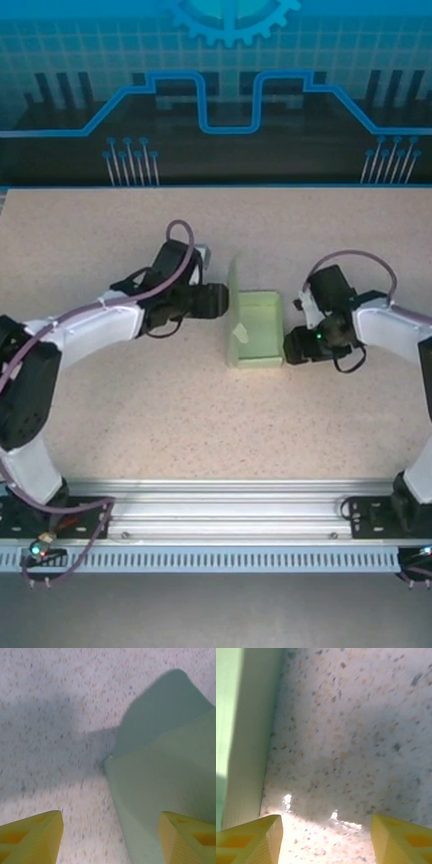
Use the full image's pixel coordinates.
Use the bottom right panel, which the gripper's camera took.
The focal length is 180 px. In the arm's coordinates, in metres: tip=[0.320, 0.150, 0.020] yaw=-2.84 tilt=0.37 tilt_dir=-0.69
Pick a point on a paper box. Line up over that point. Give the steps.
Paper box: at (219, 724)
Going straight down, the gripper lands at: (329, 814)
Error right in the image ≈ -0.070 m
Error up in the image ≈ 0.053 m
Image right, in the arm's axes = (cos(yaw), sin(yaw)) = (cos(-2.84), sin(-2.84)) = (-0.955, -0.297)
Image up, in the arm's axes = (-sin(yaw), cos(yaw)) = (0.297, -0.955)
Move = error right · image right + error up · image up = -0.070 · (-0.955, -0.297) + 0.053 · (0.297, -0.955) = (0.083, -0.030) m
Target = tip + move = (0.320, 0.150) + (0.083, -0.030) = (0.403, 0.120) m
Distance to move = √(0.083² + (-0.030)²) = 0.088 m
Lined up before moving (within 0.02 m)? 0.088 ≥ 0.02, so no
